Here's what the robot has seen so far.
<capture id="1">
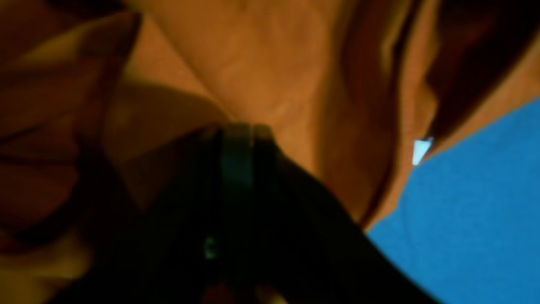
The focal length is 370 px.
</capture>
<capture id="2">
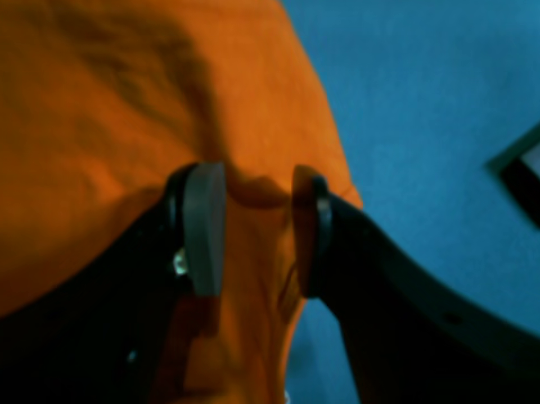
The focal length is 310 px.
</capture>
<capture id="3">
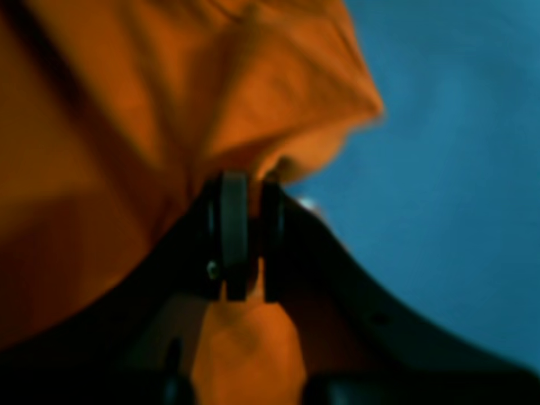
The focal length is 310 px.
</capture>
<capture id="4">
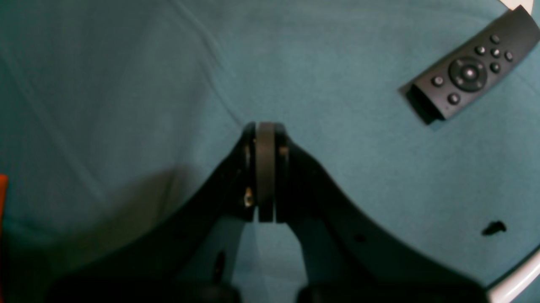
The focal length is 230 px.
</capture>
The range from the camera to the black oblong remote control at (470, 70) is 18.2 cm.
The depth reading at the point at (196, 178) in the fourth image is 18.1 cm.
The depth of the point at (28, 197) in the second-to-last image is 12.3 cm.
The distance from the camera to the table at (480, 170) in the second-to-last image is 20.1 cm.
